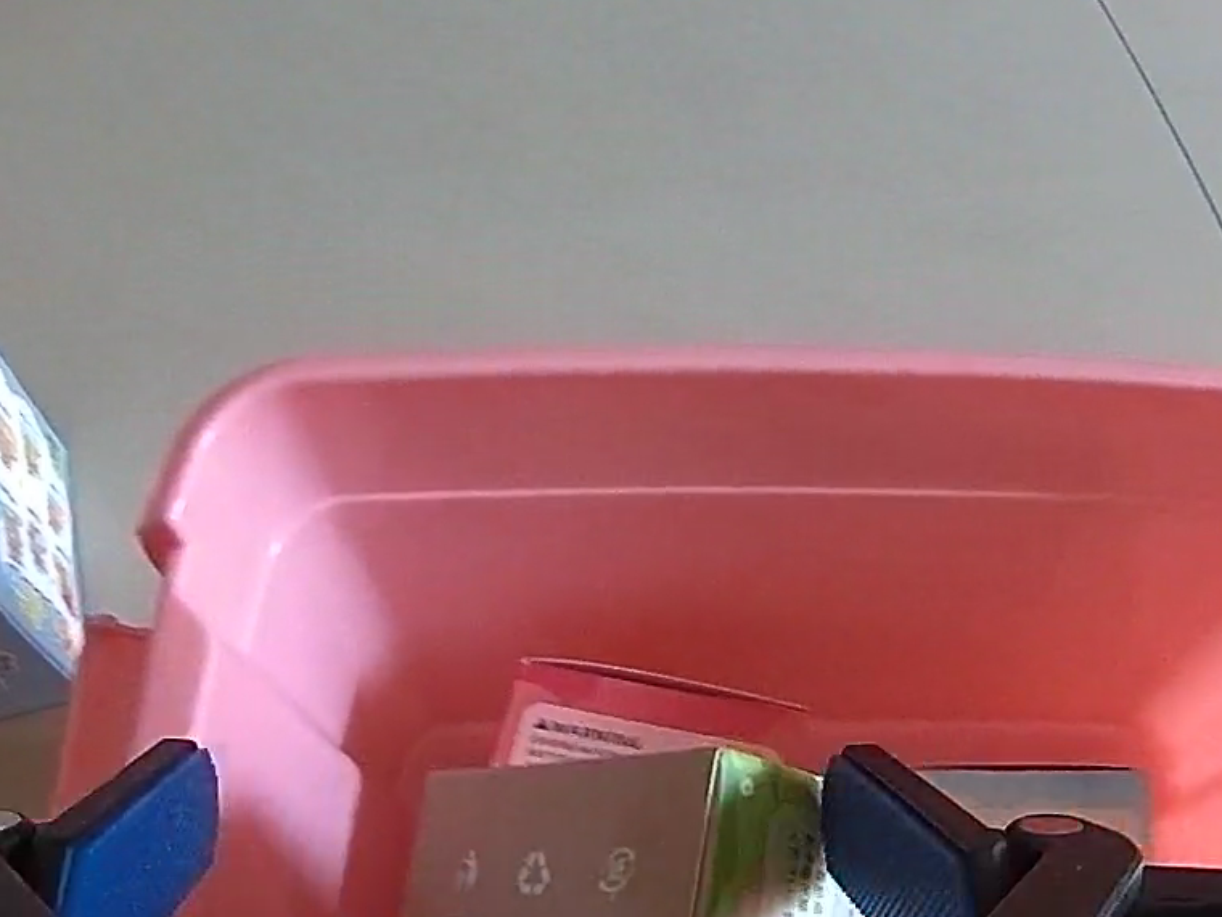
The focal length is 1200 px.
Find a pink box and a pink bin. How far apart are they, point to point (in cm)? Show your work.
Pink box: at (616, 700), depth ≈ 27.0 cm
Pink bin: at (825, 435), depth ≈ 22.5 cm
Difference in the image plane ≈ 7.0 cm
Depth difference = 27.0 - 22.5 = 4.5 cm
Distance = √(difference in the image plane² + depth difference²) = √(7.0² + 4.5²) = 8.3 cm
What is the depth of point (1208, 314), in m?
0.401
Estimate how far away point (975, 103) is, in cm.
46.5
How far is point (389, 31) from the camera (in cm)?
51.6
